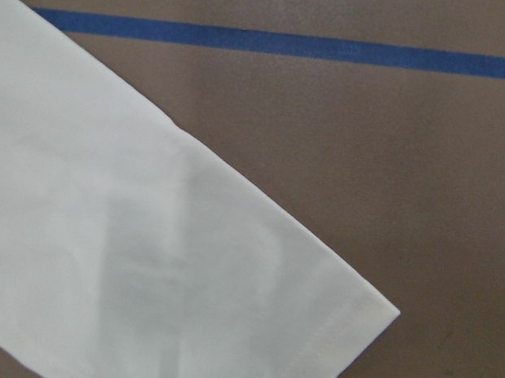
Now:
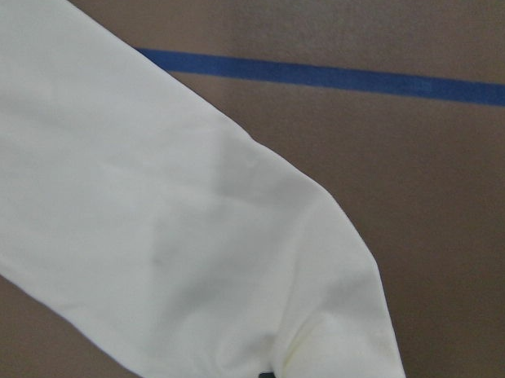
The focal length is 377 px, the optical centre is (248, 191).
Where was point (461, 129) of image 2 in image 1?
[389, 94]
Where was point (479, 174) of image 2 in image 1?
[407, 139]
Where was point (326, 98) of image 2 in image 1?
[254, 61]
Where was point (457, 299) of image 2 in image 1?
[386, 265]
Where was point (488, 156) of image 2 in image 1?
[415, 121]
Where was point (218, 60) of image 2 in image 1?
[142, 21]
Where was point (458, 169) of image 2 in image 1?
[386, 134]
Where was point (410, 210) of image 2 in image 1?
[339, 176]
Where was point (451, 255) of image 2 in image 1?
[380, 221]
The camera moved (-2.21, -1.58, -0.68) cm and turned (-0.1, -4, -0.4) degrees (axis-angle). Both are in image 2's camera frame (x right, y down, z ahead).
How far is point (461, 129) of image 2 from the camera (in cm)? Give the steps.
Match in image 1: (389, 94)
Lens distortion: small
Without the rotation = (389, 94) rotated by (0.1, 4, 0.4) degrees = (421, 92)
Disparity in x = 421 - 461 = -40 px
Pixels from centre = 421 - 248 = 173 px
Depth = (focal length * move right - pixels from centre * move ahead) / disparity = (377 * (-2.21) - 173 * (-0.68)) / (-40) = (-833.17 - (-117.64)) / (-40) = -715.53 / (-40) = 17.9 cm
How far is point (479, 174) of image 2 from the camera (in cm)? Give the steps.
Match in image 1: (407, 139)
Lens distortion: small
Without the rotation = (407, 139) rotated by (0.1, 4, 0.4) degrees = (439, 138)
Disparity in x = 439 - 479 = -40 px
Pixels from centre = 439 - 248 = 191 px
Depth = (focal length * move right - pixels from centre * move ahead) / disparity = (377 * (-2.21) - 191 * (-0.68)) / (-40) = (-833.17 - (-129.88)) / (-40) = -703.29 / (-40) = 17.6 cm
